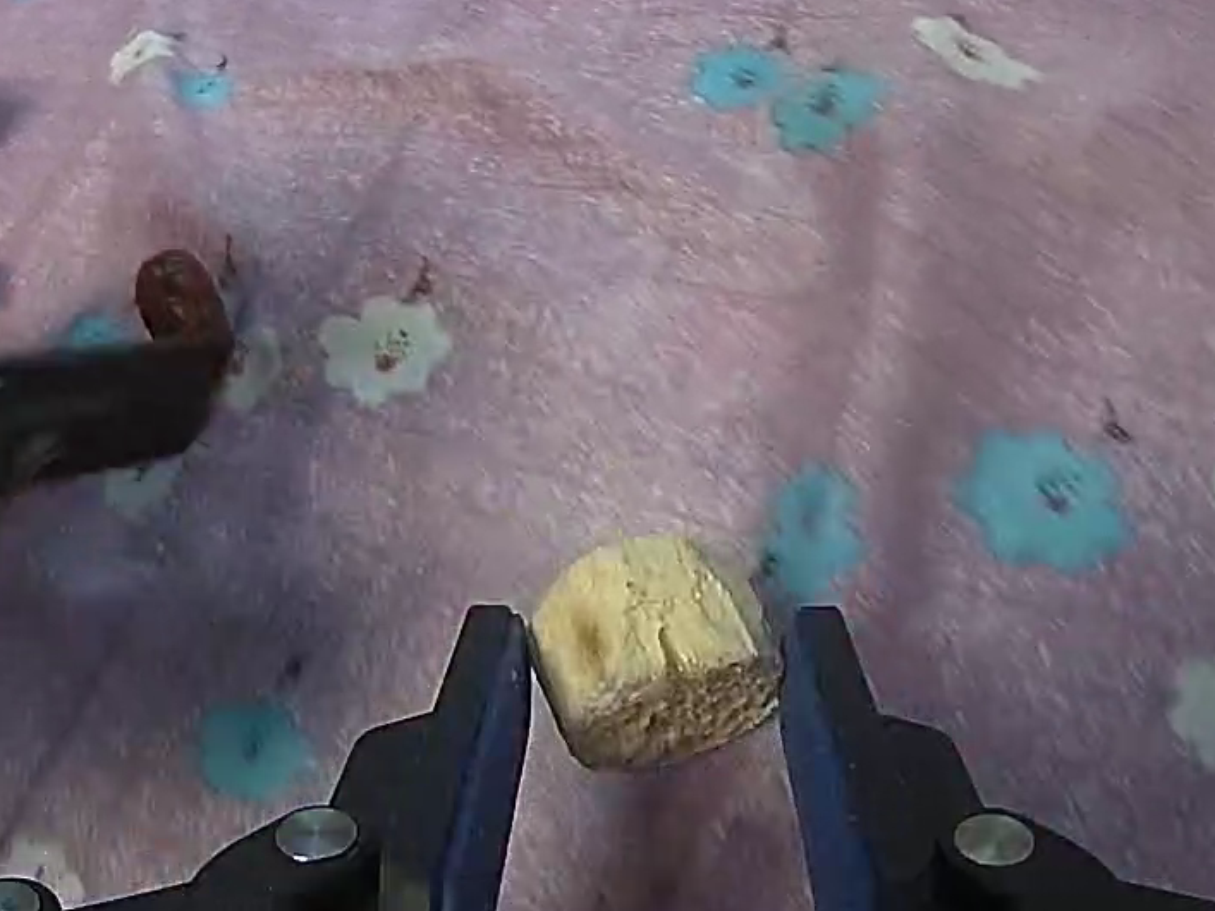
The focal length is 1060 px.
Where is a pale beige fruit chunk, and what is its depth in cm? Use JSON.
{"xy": [652, 654], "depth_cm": 10.8}
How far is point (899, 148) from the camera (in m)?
0.191
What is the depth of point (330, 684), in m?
0.150
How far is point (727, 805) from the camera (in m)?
0.130
